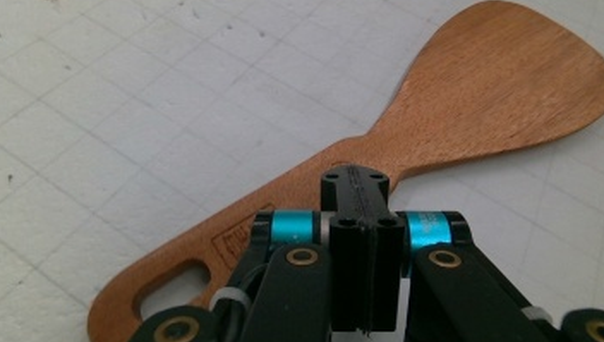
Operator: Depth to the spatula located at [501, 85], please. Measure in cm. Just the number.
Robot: 15.2
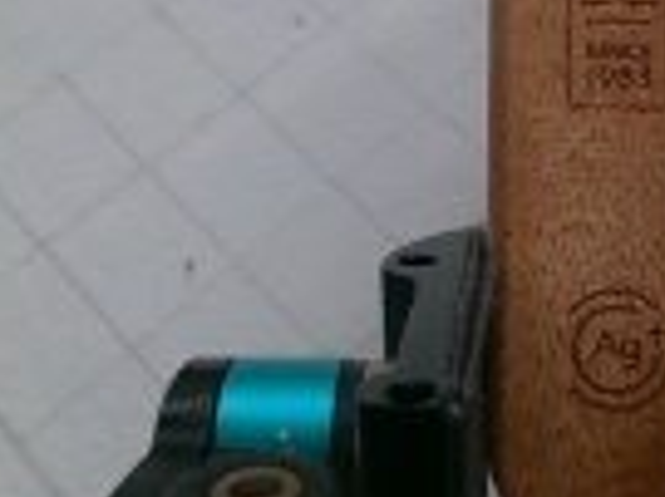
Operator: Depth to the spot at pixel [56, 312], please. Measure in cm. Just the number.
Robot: 16.9
